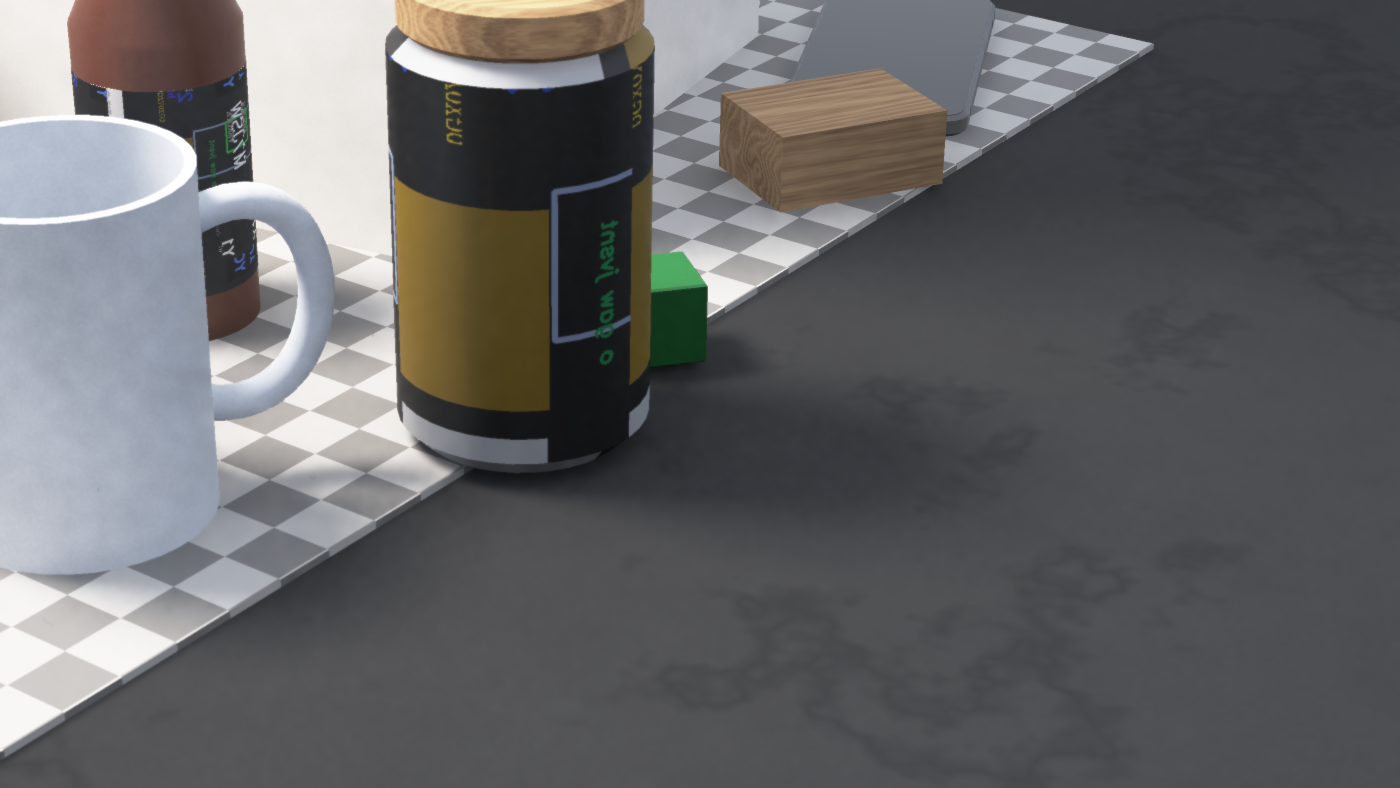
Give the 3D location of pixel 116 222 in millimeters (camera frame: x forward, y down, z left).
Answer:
(640, -42, 143)

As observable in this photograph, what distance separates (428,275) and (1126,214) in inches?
11.98

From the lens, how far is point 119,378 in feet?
2.158

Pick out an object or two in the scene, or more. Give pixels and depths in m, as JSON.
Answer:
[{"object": "block", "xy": [831, 139], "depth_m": 0.898}, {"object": "phone", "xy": [906, 47], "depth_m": 1.030}]

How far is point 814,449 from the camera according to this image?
2.469ft

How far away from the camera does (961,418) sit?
2.532 feet

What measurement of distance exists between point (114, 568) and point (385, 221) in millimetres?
210

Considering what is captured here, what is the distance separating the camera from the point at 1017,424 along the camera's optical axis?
76.9cm

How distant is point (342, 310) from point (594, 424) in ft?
0.435

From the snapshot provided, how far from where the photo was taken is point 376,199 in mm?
854

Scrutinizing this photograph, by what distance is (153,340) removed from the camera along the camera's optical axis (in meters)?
0.661

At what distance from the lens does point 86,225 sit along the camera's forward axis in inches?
25.04

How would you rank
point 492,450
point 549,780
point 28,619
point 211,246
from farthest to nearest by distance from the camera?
point 211,246 → point 492,450 → point 28,619 → point 549,780

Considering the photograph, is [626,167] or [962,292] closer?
[626,167]

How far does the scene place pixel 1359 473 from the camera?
747 mm

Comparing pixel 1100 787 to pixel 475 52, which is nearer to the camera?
pixel 1100 787

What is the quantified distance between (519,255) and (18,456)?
139mm

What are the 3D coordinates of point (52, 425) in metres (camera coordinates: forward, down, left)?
(0.657, 0.008, 0.163)
